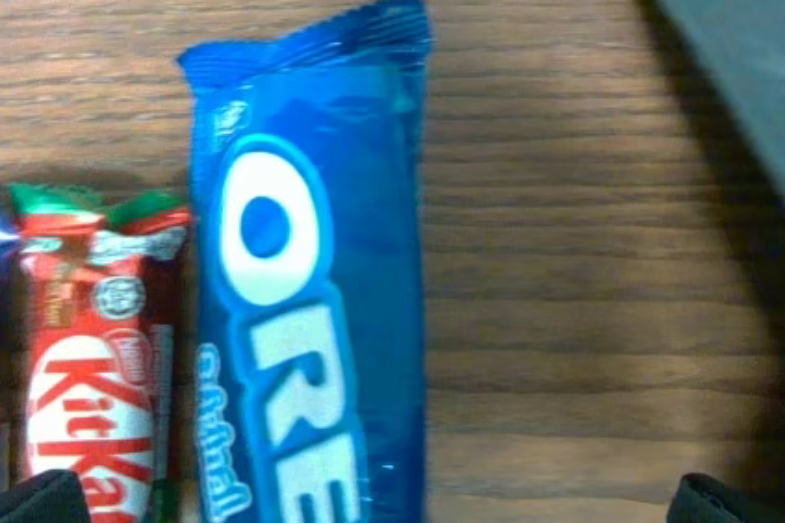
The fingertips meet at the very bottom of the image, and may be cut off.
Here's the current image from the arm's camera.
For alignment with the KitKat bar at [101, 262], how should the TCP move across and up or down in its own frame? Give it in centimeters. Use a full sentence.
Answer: The sideways and vertical offset from the gripper's axis to the KitKat bar at [101, 262] is 5.5 centimeters to the left and 2.3 centimeters up.
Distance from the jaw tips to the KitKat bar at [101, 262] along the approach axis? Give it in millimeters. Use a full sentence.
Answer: Ignoring sideways offset, the KitKat bar at [101, 262] is ahead of the fingertips along the approach axis by 44 millimeters.
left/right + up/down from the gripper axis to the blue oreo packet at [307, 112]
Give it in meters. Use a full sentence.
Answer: To center the blue oreo packet at [307, 112] on the tool axis, the gripper moves 0.011 meters to the left and 0.053 meters up.
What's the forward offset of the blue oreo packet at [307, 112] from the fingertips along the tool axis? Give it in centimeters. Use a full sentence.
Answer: The forward distance from the fingertips along the approach axis to the blue oreo packet at [307, 112] is 4.5 centimeters.
